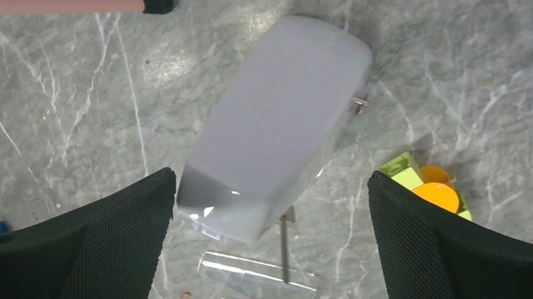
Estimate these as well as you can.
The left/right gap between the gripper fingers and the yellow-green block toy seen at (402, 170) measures 10 cm right.
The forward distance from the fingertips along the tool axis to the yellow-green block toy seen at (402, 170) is 8 cm.
